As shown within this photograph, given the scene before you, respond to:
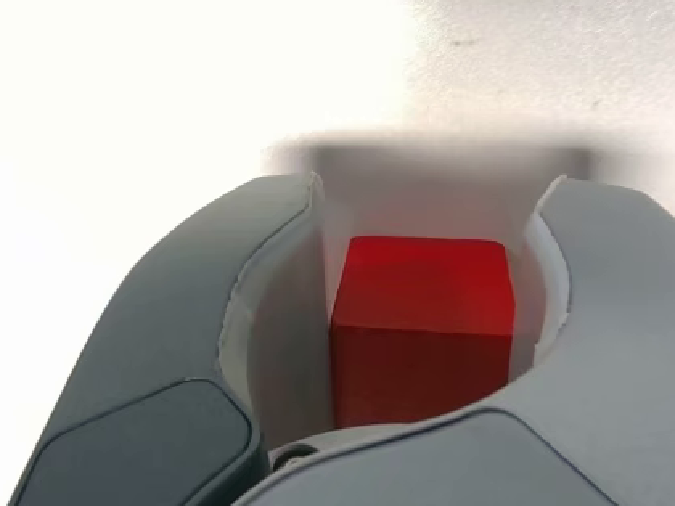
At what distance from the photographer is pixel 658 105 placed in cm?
14.1

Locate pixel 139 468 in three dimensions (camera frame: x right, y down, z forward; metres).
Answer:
(-0.021, 0.023, 0.068)

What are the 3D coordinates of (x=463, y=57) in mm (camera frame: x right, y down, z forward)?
(29, -45, 142)

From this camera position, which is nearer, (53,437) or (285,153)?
(53,437)

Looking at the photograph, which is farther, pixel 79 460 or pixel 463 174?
pixel 463 174

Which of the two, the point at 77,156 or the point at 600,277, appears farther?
the point at 77,156

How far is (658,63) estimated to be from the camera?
137 millimetres

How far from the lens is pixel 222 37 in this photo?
147 mm

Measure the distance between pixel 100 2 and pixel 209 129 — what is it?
0.04 meters

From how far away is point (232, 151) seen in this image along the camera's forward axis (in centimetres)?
16.1

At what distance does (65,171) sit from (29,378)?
8.5 cm

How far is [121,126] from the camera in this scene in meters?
0.16

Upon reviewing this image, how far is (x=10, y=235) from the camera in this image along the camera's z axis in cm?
18.5

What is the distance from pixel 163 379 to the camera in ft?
0.25

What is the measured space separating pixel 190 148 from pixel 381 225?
54mm

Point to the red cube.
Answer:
(426, 323)

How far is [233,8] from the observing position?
0.470 ft

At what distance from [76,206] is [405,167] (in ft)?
0.31
